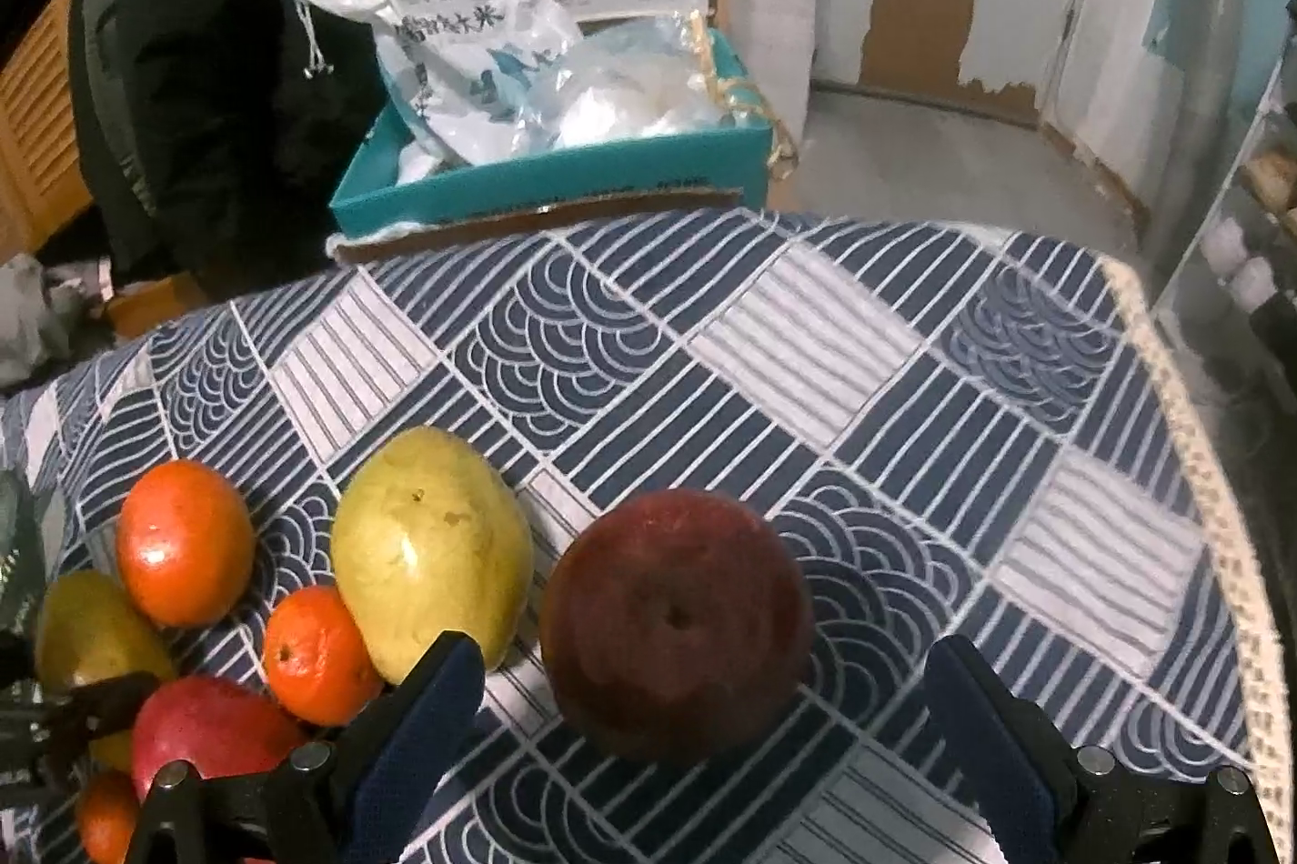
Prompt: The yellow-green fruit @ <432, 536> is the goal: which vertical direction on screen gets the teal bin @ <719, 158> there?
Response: down

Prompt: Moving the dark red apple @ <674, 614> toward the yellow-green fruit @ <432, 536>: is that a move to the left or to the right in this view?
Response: left

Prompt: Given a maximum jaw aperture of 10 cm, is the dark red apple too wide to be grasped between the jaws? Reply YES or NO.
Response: NO.

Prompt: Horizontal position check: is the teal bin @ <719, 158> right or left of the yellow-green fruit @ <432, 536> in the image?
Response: right

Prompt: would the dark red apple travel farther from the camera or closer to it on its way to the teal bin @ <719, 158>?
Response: farther

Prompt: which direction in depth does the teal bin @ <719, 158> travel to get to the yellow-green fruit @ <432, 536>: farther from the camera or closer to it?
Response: closer

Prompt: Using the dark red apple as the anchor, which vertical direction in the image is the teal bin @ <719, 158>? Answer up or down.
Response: up

